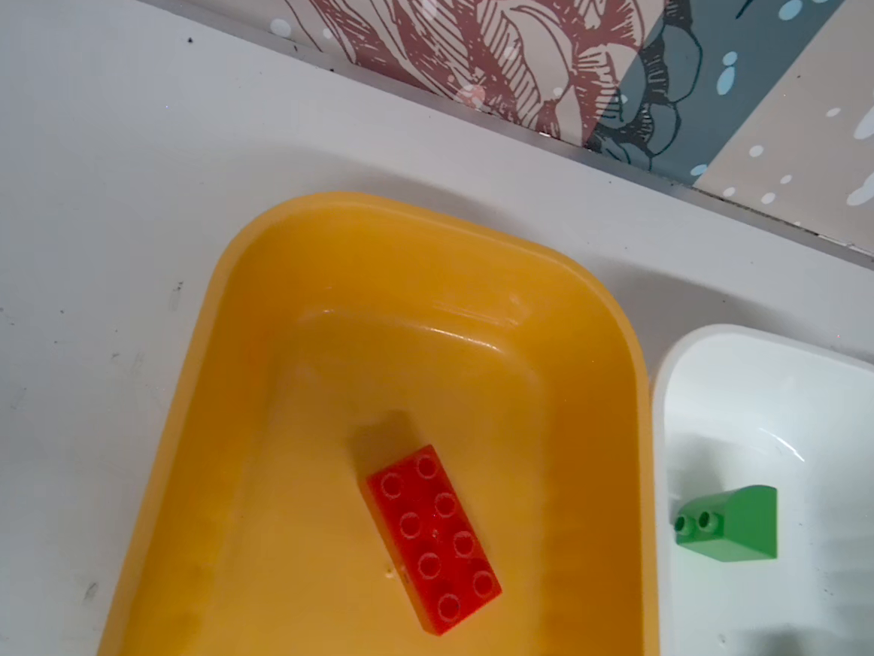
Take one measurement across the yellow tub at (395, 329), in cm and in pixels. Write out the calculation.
Physical size ≈ 16.4 cm
Opposite edges: (137, 526), (652, 526)
Apparent size = 652 − 137 = 515 px
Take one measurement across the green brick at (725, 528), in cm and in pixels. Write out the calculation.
Physical size ≈ 3.3 cm
Opposite edges: (725, 492), (725, 561)
Apparent size = 561 − 492 = 69 px
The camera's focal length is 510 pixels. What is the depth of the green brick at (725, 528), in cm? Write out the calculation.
Depth = focal length × physical size ÷ apparent size = 510 × 3.3 ÷ 69 = 24.4 cm
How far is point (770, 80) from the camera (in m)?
0.30
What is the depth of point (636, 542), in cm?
18.1
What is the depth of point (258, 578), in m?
0.20
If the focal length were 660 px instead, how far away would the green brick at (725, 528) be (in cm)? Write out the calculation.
Depth = focal length × physical size ÷ apparent size = 660 × 3.3 ÷ 69 = 31.6 cm
